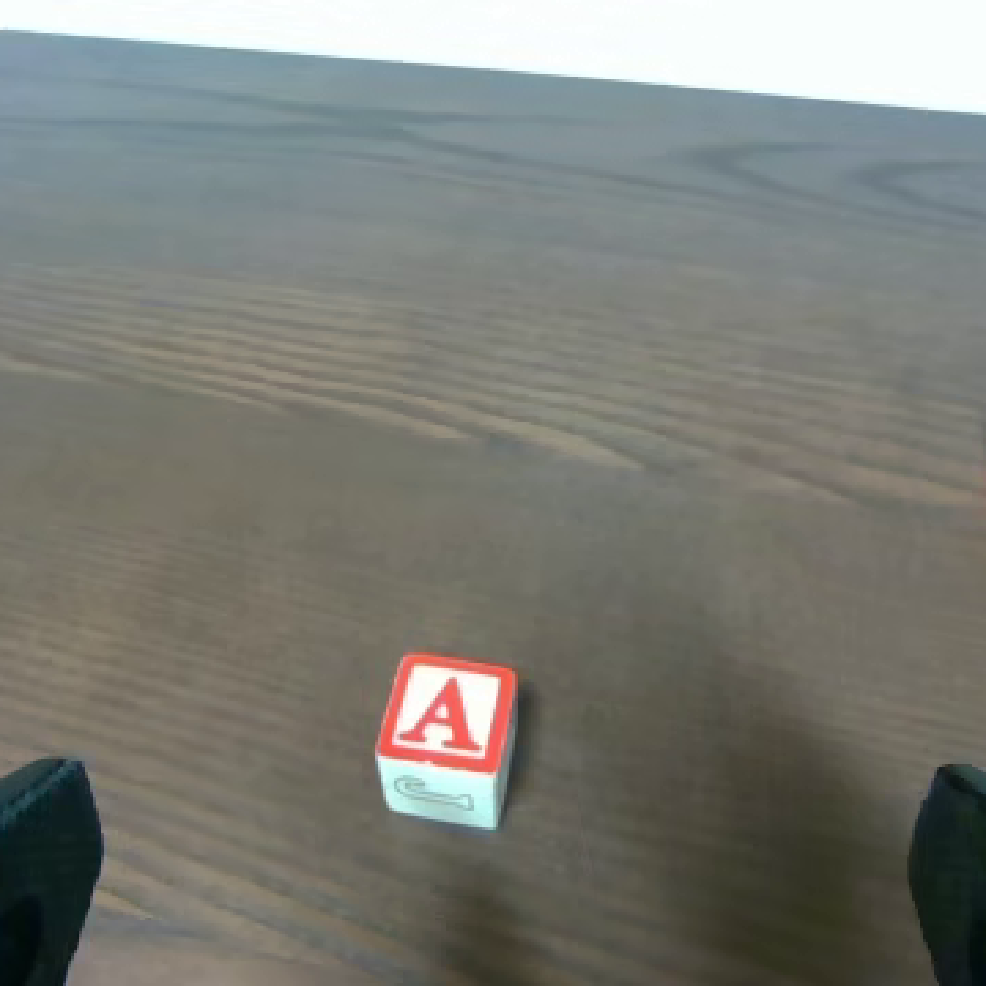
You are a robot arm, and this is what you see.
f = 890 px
<question>From the jaws, how far left or right is the block near 445,751?</question>
<answer>left: 0.5 in</answer>
